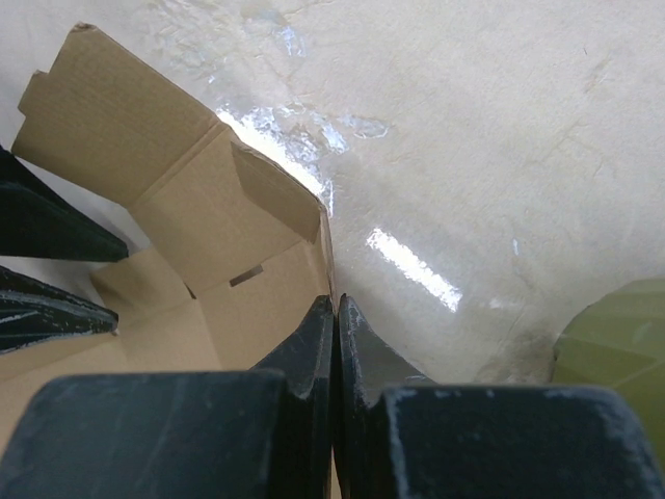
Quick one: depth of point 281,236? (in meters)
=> 0.214
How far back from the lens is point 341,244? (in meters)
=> 0.251
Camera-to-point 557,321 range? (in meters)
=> 0.238
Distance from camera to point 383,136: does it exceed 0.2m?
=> Yes
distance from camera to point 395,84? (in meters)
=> 0.256
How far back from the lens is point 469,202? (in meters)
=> 0.247
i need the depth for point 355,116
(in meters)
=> 0.256
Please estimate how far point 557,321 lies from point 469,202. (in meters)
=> 0.087
